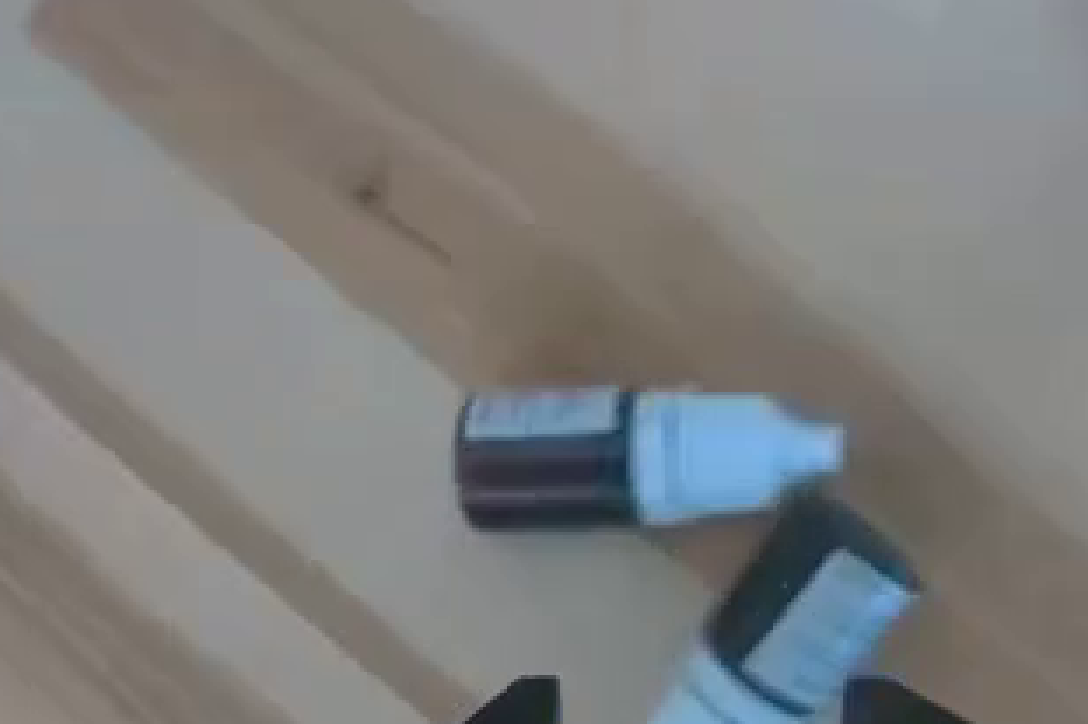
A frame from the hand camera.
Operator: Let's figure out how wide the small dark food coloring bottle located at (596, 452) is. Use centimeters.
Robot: 1.6 centimeters
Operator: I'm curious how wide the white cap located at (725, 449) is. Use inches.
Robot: 0.6 inches
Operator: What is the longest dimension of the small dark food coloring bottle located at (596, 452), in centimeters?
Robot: 5.0 centimeters
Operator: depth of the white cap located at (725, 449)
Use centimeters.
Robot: 14.3 centimeters
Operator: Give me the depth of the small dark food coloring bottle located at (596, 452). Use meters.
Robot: 0.143 meters
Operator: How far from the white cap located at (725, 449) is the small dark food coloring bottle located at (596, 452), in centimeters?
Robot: 1.6 centimeters
